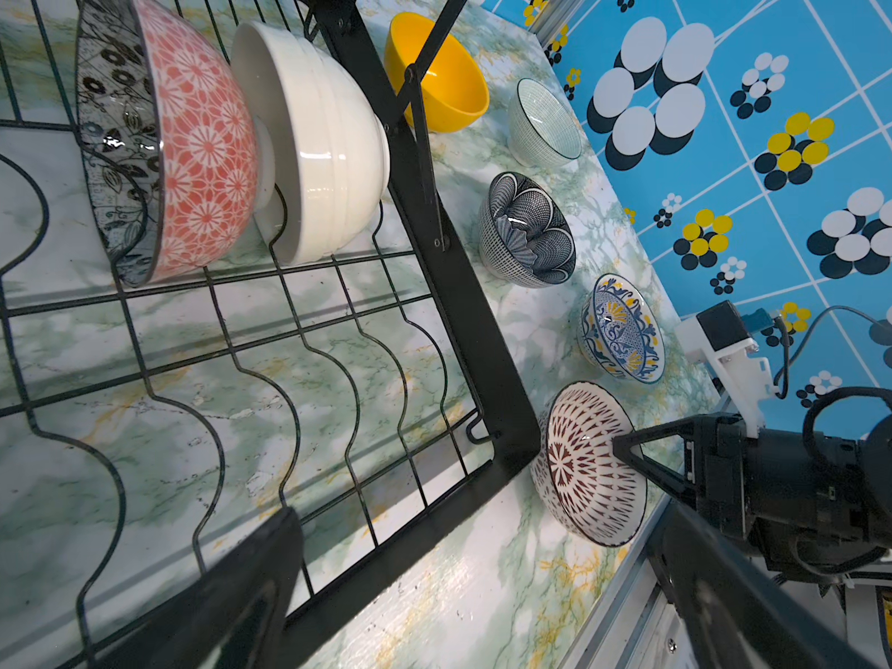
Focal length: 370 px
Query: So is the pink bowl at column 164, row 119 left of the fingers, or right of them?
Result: Left
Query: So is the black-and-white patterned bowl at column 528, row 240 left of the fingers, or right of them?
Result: Right
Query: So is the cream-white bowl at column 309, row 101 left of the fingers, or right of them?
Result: Left
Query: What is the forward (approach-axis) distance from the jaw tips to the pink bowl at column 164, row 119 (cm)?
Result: 8.5 cm
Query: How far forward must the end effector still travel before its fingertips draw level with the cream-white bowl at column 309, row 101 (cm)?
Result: 13.2 cm
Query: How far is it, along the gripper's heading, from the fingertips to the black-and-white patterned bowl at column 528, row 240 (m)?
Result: 0.328 m
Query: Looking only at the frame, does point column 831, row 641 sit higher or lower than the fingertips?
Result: Lower
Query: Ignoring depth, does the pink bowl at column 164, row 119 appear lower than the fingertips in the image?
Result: No
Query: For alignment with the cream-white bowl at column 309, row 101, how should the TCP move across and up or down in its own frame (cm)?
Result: Left: 7.7 cm / up: 9.3 cm
